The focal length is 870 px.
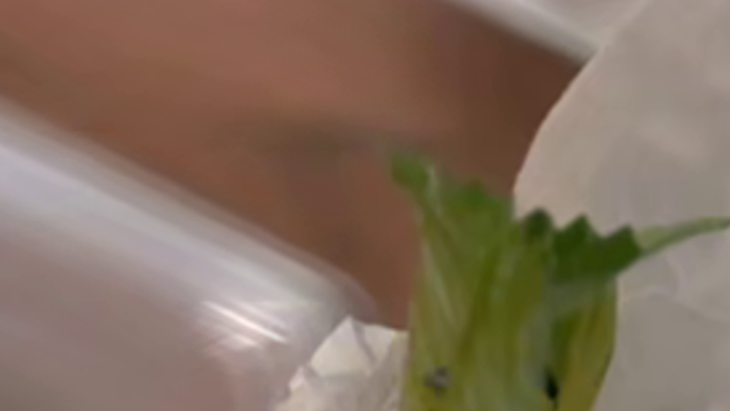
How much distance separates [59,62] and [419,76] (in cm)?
14.8

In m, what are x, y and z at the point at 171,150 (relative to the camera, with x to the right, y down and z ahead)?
(-0.077, -0.021, 0.361)

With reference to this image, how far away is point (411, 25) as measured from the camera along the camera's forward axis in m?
0.389

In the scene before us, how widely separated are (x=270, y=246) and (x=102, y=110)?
8.8 cm

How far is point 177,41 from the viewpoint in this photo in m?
0.377

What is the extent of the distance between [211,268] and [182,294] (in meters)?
0.015

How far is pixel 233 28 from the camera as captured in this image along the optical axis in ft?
1.251

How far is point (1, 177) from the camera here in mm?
348

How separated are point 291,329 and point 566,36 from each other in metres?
0.172

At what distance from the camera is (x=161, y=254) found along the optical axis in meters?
0.345

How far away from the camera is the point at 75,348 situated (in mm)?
330

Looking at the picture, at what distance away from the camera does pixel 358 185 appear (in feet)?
1.195

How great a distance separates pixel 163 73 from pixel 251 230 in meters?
0.077

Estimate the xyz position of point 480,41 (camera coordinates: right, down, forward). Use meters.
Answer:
(0.053, -0.073, 0.390)

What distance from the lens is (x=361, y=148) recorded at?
37.0 cm

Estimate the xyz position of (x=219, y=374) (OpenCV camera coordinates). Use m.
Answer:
(-0.055, 0.065, 0.332)

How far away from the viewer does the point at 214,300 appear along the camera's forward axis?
34.1cm
